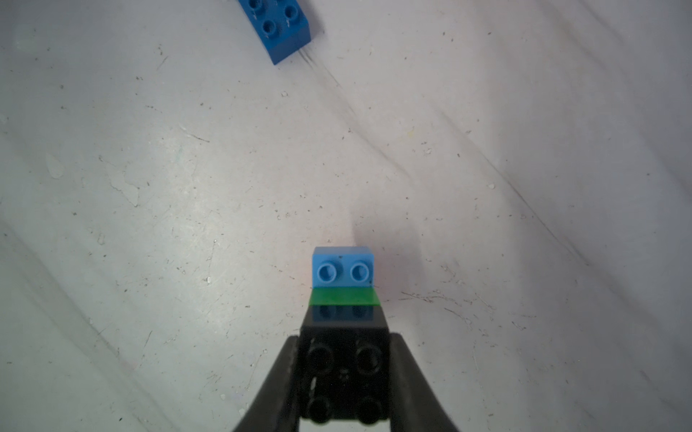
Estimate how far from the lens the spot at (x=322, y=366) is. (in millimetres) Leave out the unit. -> 77
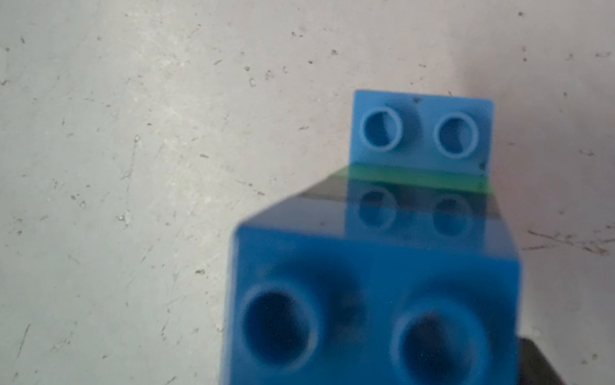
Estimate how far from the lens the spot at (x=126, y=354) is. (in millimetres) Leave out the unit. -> 207
